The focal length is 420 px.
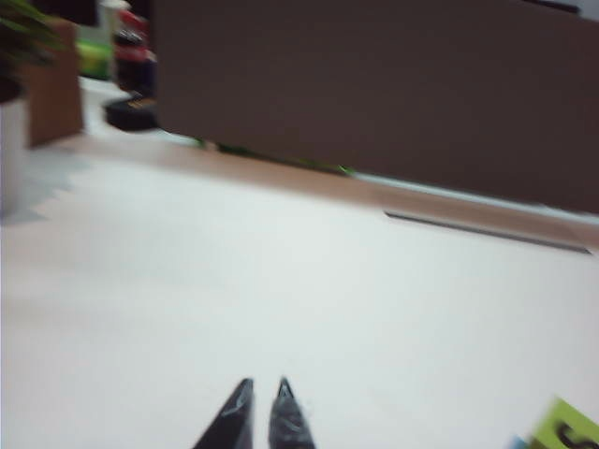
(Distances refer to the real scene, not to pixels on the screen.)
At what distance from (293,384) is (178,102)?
0.569m

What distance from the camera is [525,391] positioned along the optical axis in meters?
0.437

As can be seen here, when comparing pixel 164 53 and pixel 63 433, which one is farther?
pixel 164 53

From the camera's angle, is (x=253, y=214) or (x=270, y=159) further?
(x=270, y=159)

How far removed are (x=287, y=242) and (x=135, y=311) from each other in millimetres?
229

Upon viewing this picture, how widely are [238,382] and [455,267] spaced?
1.251ft

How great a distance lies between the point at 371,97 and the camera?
0.751m

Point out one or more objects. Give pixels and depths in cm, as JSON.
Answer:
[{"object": "green block", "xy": [568, 427], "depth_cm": 27.7}]

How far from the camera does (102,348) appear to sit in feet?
1.258

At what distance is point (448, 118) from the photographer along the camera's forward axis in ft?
2.537

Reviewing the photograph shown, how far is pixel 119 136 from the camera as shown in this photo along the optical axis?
0.799 m

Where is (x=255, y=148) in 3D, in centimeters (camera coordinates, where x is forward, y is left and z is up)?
(80.3, 9.9, 14.7)

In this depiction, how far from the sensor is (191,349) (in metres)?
0.401

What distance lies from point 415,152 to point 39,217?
2.031 feet

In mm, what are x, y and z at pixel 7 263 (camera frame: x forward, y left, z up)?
(452, 319, -40)

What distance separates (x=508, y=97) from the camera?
75.6 cm

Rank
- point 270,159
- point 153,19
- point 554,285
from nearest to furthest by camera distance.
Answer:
point 554,285 < point 153,19 < point 270,159

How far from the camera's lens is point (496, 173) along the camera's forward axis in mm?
839
